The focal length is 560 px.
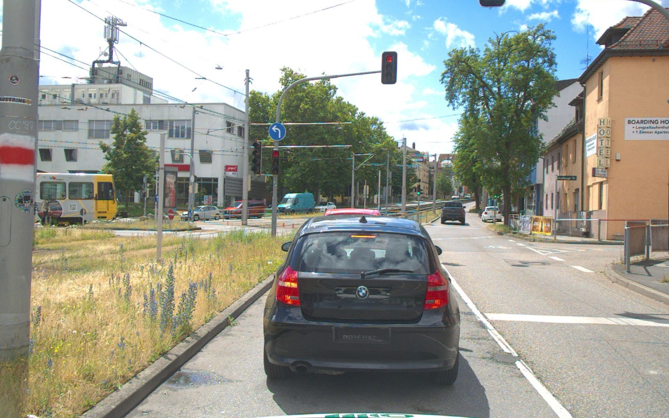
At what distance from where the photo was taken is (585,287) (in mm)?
11285

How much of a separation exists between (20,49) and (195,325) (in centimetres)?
319

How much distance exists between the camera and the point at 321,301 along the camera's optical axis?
446cm

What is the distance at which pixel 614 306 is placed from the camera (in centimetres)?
915

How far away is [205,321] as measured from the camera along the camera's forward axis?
6.68 meters

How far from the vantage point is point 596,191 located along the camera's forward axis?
29.0m

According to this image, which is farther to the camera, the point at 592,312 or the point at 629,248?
the point at 629,248

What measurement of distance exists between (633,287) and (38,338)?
1046 centimetres

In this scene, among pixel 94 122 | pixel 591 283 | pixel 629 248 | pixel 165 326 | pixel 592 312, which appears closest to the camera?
pixel 165 326

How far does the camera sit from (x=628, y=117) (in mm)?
26515

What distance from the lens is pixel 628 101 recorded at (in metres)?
26.5

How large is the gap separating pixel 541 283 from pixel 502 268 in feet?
9.69

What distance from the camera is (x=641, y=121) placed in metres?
26.4

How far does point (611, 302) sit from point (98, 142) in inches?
2859

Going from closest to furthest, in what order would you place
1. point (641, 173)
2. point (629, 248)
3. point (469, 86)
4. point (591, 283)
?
point (591, 283) < point (629, 248) < point (641, 173) < point (469, 86)

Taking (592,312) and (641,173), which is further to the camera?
(641,173)

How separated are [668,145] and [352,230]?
26.4 m

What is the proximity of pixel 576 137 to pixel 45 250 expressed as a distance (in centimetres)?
2884

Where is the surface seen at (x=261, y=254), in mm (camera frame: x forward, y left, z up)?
(12020, 1677, -1003)

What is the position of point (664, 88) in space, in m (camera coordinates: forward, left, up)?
(26.27, -15.15, 5.23)

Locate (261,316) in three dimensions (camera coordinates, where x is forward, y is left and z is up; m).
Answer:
(7.69, 1.07, -1.44)

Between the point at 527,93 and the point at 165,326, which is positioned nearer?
the point at 165,326

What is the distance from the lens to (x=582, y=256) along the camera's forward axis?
18337mm
